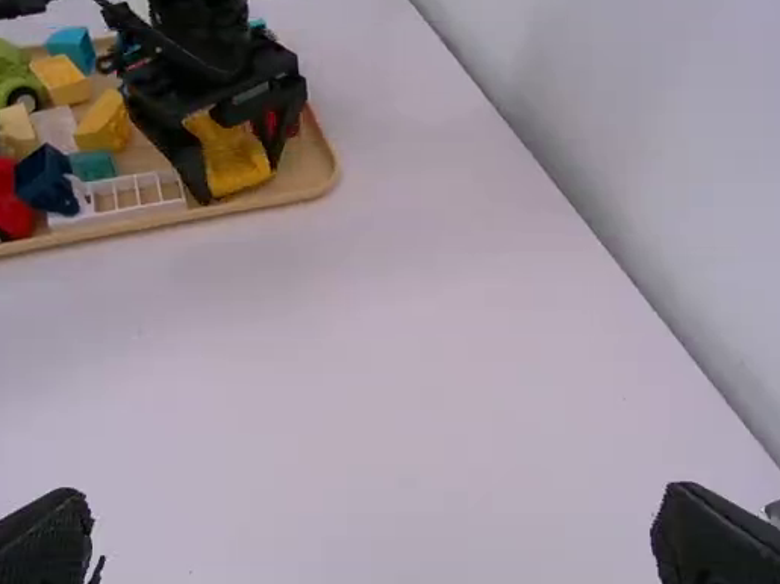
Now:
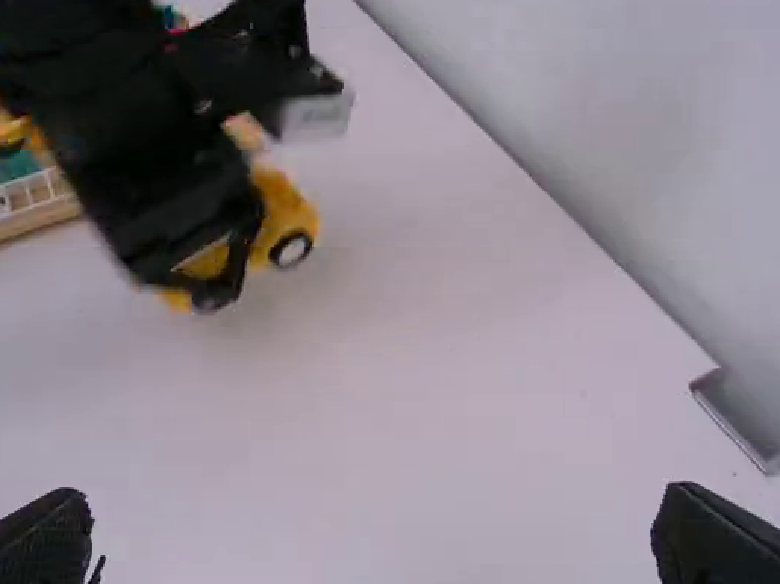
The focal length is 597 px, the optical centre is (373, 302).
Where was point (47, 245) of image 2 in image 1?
[126, 248]
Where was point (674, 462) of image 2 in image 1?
out of view
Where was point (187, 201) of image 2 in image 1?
moved
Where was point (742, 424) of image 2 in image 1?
out of view
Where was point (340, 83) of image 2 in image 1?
moved
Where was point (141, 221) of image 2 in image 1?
moved
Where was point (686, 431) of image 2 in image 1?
hidden
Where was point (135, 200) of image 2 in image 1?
moved
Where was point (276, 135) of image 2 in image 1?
moved
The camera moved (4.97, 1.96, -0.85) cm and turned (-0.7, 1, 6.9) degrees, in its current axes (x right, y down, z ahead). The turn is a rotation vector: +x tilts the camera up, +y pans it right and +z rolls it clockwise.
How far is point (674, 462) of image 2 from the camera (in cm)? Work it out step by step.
Same point in image 1: out of view, so can't triangulate
Depth by eye ≈ 33.6 cm
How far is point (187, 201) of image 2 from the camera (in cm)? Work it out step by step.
Same point in image 1: it moved, so can't triangulate
Depth by eye ≈ 23.5 cm
